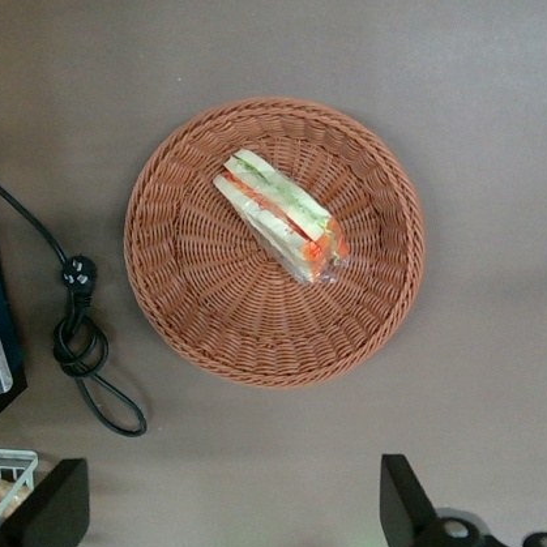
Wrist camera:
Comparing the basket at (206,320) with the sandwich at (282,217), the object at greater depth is the basket.
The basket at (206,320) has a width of 11.6in.
